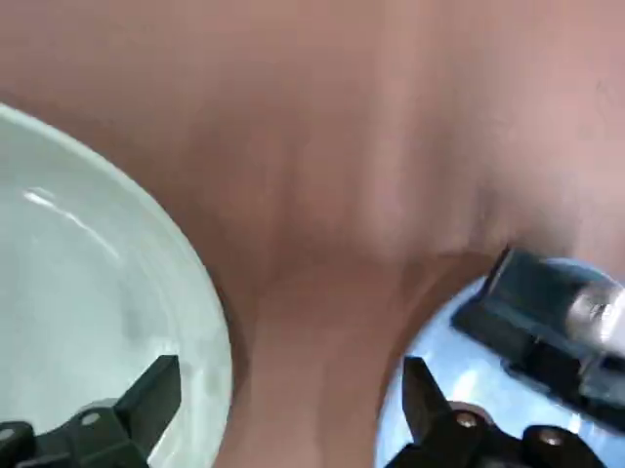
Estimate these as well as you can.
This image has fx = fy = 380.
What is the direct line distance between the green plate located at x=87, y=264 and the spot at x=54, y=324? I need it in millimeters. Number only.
27
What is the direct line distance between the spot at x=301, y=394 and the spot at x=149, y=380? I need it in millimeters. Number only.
100
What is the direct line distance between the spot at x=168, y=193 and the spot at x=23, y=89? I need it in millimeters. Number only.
60
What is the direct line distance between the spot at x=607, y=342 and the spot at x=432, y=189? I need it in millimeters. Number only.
103
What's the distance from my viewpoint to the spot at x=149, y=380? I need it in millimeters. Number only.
118
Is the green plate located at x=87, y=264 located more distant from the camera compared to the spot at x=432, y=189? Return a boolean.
false
